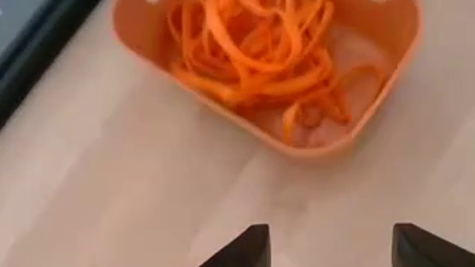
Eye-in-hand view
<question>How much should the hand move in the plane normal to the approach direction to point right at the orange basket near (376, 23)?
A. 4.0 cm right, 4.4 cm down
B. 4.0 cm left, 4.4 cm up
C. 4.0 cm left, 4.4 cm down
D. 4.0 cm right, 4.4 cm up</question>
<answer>D. 4.0 cm right, 4.4 cm up</answer>
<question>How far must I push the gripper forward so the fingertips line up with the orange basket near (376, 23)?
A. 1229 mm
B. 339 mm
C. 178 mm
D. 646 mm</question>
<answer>C. 178 mm</answer>
